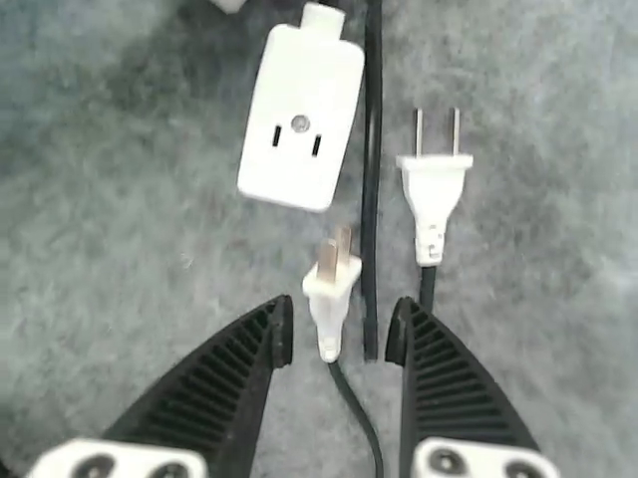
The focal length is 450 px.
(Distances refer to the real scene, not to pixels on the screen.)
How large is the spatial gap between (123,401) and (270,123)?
12.3cm

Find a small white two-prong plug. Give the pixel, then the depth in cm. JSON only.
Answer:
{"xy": [330, 288], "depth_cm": 14.1}

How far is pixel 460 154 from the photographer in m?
0.157

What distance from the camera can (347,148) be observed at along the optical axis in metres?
0.154

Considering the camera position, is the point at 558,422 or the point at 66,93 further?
the point at 558,422

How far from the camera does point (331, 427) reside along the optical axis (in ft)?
0.607

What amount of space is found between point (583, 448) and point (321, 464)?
11.5 cm

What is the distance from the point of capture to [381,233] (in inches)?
6.42

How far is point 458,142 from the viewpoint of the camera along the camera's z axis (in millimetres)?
156

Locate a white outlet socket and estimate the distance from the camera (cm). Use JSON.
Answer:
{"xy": [301, 120], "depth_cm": 13.1}

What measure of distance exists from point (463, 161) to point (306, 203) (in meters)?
0.054

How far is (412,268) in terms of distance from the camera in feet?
0.550

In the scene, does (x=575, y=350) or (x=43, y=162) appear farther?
(x=575, y=350)

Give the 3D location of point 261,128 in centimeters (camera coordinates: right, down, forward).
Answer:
(-1.9, -3.2, 13.0)

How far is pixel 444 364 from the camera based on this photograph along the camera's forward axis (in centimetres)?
9.9

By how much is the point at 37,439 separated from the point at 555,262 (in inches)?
8.37

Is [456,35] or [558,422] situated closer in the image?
[456,35]

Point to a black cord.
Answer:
(372, 179)

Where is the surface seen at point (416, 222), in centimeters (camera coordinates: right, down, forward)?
(3.1, -0.6, 15.7)

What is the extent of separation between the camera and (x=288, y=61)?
0.125 m
